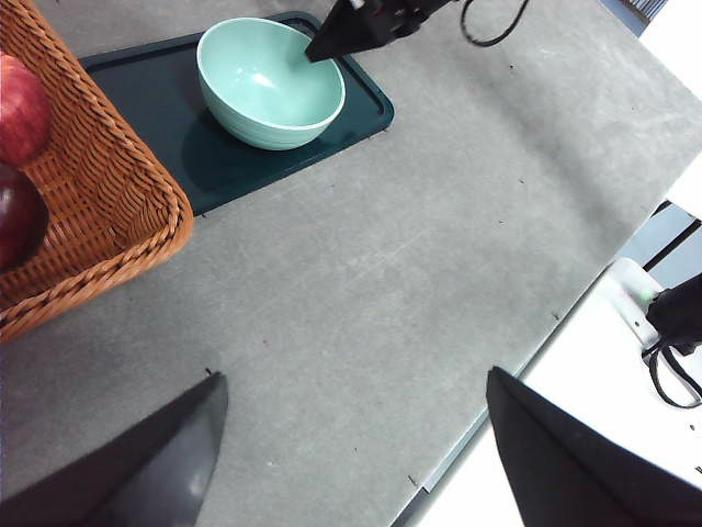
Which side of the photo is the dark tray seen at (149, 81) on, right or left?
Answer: left
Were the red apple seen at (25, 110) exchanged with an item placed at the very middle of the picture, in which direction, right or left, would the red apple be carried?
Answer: right
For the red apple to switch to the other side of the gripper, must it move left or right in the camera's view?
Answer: right
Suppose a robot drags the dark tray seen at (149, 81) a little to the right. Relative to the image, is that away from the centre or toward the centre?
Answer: toward the centre
